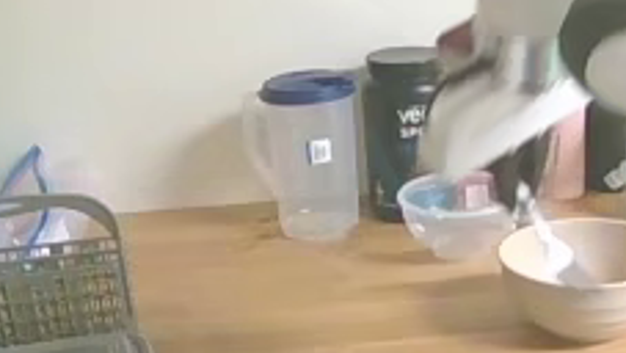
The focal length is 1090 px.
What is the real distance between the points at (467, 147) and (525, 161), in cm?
10.0
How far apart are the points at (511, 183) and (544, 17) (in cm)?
19.3
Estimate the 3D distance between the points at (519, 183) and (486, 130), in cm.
10.5
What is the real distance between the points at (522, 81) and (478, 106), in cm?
3.8
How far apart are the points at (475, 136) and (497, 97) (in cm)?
3.5
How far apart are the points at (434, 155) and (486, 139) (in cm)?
4.5
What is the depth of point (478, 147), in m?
0.86
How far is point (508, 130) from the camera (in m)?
0.87
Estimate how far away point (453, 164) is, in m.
0.85
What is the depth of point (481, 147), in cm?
85.9
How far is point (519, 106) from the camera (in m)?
0.86
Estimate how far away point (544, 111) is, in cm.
88.7
